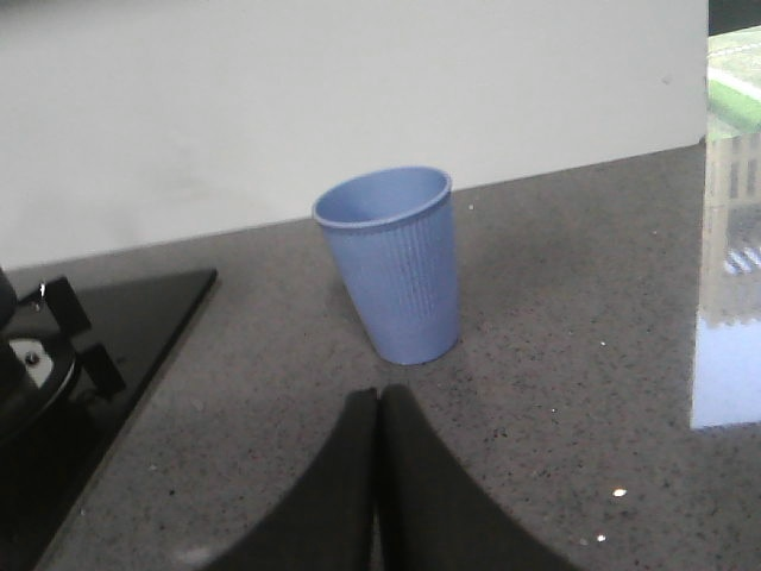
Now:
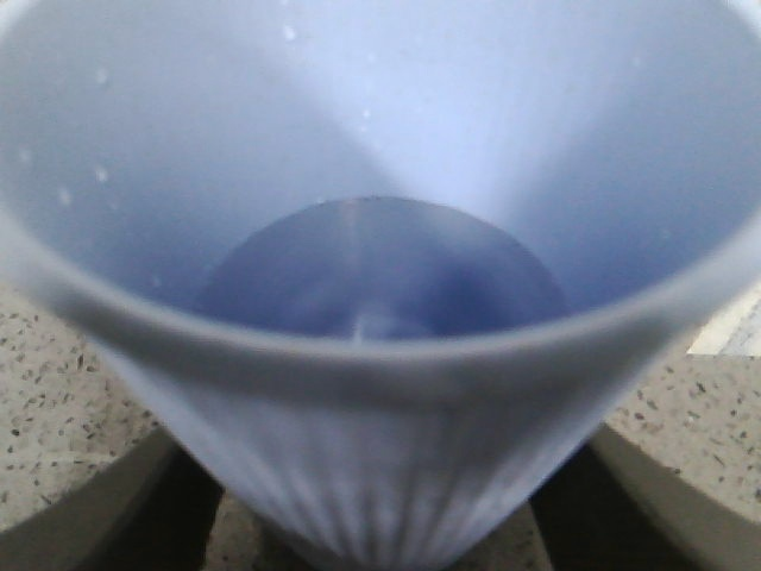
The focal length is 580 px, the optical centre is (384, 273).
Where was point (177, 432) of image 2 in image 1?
[352, 282]
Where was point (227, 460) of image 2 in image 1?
[363, 284]
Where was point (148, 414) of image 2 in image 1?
[334, 345]
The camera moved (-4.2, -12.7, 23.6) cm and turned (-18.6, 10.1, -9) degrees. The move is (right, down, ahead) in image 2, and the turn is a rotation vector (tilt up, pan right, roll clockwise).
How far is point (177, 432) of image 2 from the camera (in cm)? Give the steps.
In image 1: (352, 282)
Lens distortion: small
Corrected for the turn = (352, 282) rotated by (18.6, -10.1, 9) degrees = (257, 71)
Shift in y = 71 − 432 = -361 px
Pixels from centre = 71 − 273 = -202 px
Depth = (focal length × move down − pixels from centre × move ahead) ÷ shift = (580 × (-12.7) − (-202) × 23.6) ÷ (-361) = (-7366 − (-4767.2)) ÷ (-361) = -2598.8 ÷ (-361) = 7.2 cm
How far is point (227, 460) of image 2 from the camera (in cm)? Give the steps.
In image 1: (363, 284)
Lens distortion: small
Corrected for the turn = (363, 284) rotated by (18.6, -10.1, 9) degrees = (269, 76)
Shift in y = 76 − 460 = -384 px
Pixels from centre = 76 − 273 = -197 px
Depth = (focal length × move down − pixels from centre × move ahead) ÷ shift = (580 × (-12.7) − (-197) × 23.6) ÷ (-384) = (-7366 − (-4649.2)) ÷ (-384) = -2716.8 ÷ (-384) = 7.1 cm
